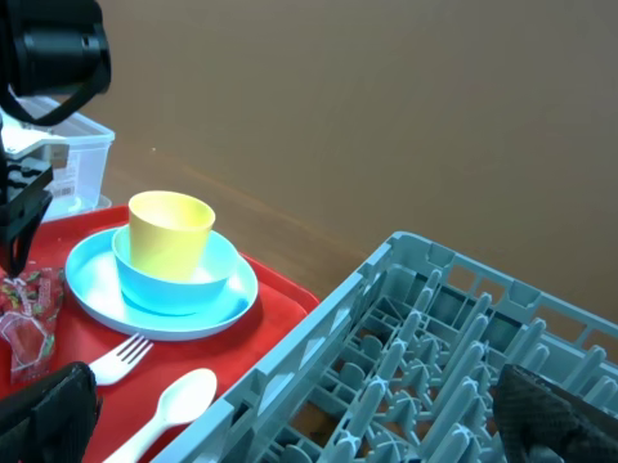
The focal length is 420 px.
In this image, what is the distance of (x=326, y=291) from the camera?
0.52m

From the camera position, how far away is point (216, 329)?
14.46 inches

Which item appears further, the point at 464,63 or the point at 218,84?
the point at 218,84

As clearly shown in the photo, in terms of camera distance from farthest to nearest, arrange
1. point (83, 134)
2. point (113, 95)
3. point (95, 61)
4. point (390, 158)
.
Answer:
point (113, 95)
point (390, 158)
point (83, 134)
point (95, 61)

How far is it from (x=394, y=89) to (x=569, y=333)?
1.192 feet

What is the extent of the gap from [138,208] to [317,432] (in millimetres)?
239

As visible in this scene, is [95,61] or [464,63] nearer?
[95,61]

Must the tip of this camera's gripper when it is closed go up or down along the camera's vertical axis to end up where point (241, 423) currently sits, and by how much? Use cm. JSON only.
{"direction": "down", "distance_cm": 6.8}

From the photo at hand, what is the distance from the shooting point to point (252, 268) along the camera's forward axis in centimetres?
49.0

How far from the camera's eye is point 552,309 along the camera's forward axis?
44.3 centimetres

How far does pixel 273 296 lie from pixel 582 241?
38.4 cm

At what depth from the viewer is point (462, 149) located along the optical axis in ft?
1.81

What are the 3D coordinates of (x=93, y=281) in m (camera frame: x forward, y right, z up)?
(0.384, -0.202, -0.047)

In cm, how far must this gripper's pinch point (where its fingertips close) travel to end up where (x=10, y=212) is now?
26.9

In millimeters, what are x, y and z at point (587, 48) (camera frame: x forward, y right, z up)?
(468, 309, 203)

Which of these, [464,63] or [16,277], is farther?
[464,63]

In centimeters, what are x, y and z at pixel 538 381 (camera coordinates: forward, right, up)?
(8.2, 4.5, -2.9)

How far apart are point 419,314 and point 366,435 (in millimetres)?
149

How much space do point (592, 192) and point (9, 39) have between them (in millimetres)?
575

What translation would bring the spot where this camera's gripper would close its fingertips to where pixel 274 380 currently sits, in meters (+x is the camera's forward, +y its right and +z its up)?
(0.152, -0.017, -0.053)

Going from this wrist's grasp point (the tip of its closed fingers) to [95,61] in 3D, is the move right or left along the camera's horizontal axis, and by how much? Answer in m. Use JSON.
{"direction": "left", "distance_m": 0.120}

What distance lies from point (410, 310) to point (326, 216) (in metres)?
0.24

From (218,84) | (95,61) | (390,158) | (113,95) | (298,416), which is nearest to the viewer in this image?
(95,61)

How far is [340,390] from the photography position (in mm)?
349

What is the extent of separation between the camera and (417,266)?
0.48 metres

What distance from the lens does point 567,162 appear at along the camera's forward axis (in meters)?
0.51

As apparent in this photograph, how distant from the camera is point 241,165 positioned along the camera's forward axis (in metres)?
0.71
